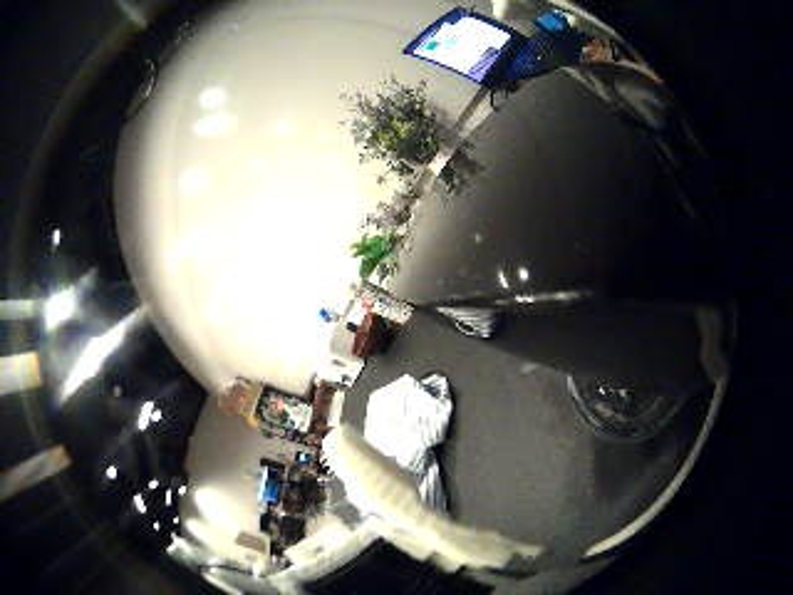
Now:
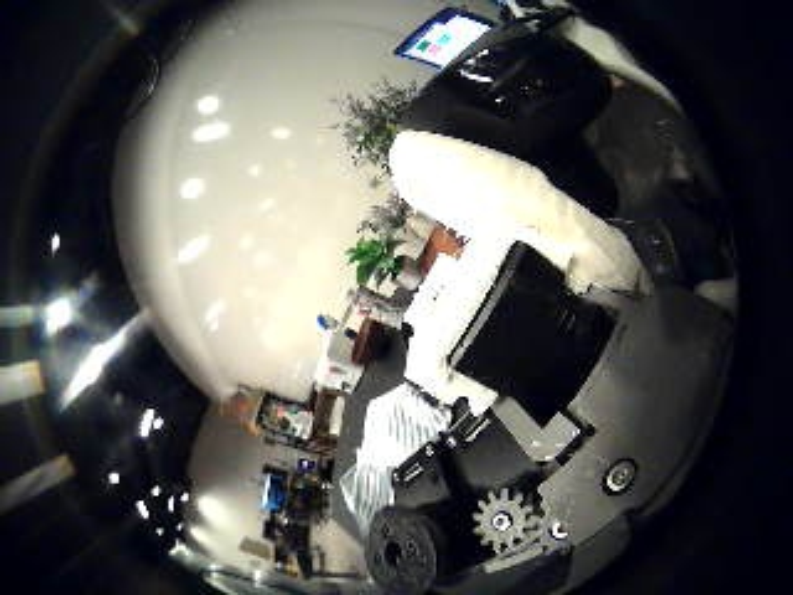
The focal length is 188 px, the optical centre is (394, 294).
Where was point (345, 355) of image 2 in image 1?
[346, 349]
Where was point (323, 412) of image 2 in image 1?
[322, 405]
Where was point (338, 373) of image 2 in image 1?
[339, 365]
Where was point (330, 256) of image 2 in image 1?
[334, 251]
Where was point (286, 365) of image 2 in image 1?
[286, 358]
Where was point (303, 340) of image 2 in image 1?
[304, 334]
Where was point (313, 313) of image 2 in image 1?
[315, 306]
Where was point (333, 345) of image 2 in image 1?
[334, 338]
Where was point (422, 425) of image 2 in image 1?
[423, 414]
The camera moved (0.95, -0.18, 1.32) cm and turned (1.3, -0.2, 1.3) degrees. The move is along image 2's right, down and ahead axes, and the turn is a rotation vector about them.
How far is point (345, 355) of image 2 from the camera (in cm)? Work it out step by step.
Same point in image 1: (346, 349)
Lens distortion: small
Corrected for the turn = (346, 349) rotated by (-1.3, 0.2, -1.3) degrees = (348, 355)
Parallax in x = 348 − 345 = 3 px, too small to triangulate
Depth ≈ 79.4 cm
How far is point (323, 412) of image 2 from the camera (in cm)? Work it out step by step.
Same point in image 1: (322, 405)
Lens distortion: too large to triangulate
Depth ≈ 135.4 cm
